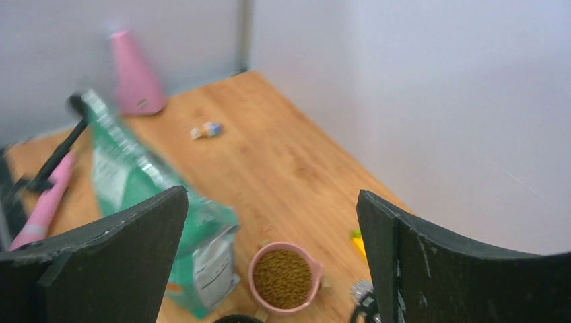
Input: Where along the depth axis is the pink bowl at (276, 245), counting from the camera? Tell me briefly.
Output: It's 562 mm away.
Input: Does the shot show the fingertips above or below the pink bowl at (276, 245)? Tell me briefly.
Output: In the shot, the fingertips are above the pink bowl at (276, 245).
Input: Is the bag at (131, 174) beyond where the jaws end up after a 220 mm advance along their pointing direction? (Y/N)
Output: N
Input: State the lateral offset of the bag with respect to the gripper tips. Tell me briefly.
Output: It's 169 mm to the left.
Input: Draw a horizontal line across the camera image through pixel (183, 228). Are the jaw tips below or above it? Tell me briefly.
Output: The jaw tips appear above pixel (183, 228) in the camera image.
